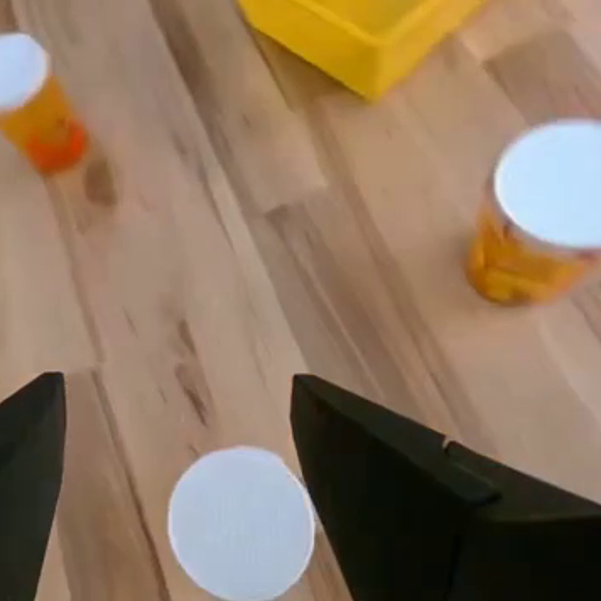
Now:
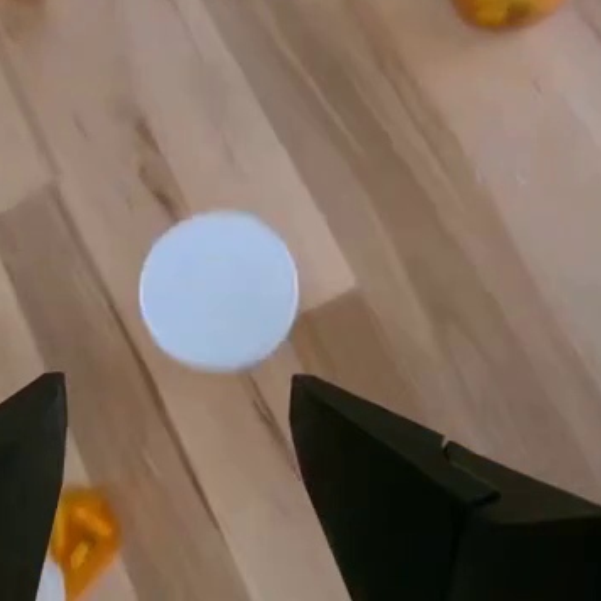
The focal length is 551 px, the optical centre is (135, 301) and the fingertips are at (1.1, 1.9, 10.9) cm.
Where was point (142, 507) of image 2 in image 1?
out of view
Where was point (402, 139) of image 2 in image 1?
[417, 383]
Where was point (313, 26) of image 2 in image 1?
[345, 272]
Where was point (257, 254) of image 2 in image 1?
[279, 499]
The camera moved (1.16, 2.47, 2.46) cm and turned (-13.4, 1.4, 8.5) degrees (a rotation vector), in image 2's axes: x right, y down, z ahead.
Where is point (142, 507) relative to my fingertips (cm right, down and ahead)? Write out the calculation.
Match in image 1: out of view, so can't triangulate
Estimated depth: about 22.2 cm
Right of the camera = (x - centre x) * depth / focal length = (142 - 135) * 22.2 / 551 = 0.3 cm
Down from the camera = (y - centre y) * depth / focal length = (507 - 301) * 22.2 / 551 = 8.3 cm
Offset = (right, down, depth) - fingertips = (0.3, 8.3, 22.2) - (1.1, 1.9, 10.9) = (-0.8, 6.4, 11.3) cm
Would the fingertips close on that exact spot? no
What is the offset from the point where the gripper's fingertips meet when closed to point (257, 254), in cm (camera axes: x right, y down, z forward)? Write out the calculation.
Match in image 1: (279, 499)
Lens distortion: small
Without the rotation = (279, 499) rotated by (13.4, -1.4, -8.5) degrees = (275, 341)
Disparity in y = 341 - 254 = 87 px
Pixels from centre = 341 - 301 = 40 px
Depth = (focal length * move down - pixels from centre * move ahead) / disparity = (551 * 2.47 - 40 * 2.46) / 87 = (1360.97 - 98.4) / 87 = 1262.57 / 87 = 14.5 cm
Right of the camera = (x - centre x) * depth / focal length = (257 - 135) * 14.5 / 551 = 3.2 cm
Down from the camera = (y - centre y) * depth / focal length = (254 - 301) * 14.5 / 551 = -1.2 cm
Offset = (right, down, depth) - fingertips = (3.2, -1.2, 14.5) - (1.1, 1.9, 10.9) = (2.1, -3.1, 3.6) cm
Would the fingertips close on that exact spot? no
